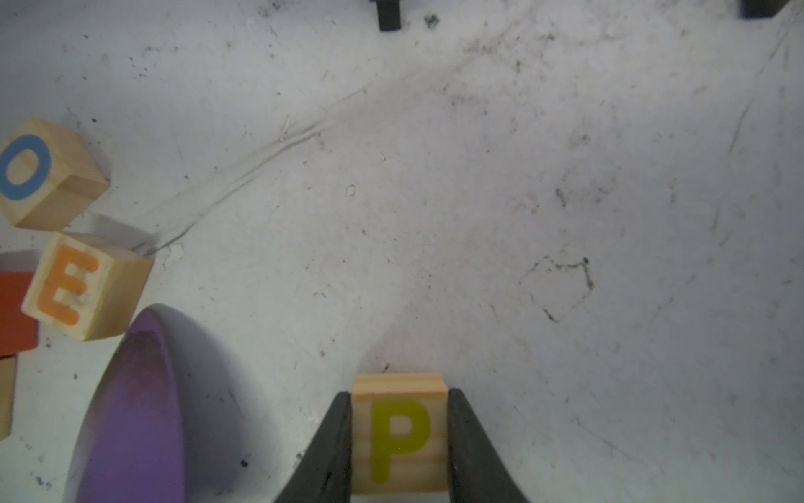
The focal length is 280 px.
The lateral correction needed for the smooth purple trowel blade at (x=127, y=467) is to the left.
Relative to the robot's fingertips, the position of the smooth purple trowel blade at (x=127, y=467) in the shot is lower.
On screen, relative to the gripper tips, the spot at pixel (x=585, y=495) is lower.
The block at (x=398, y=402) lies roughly 1 cm from the fingertips.
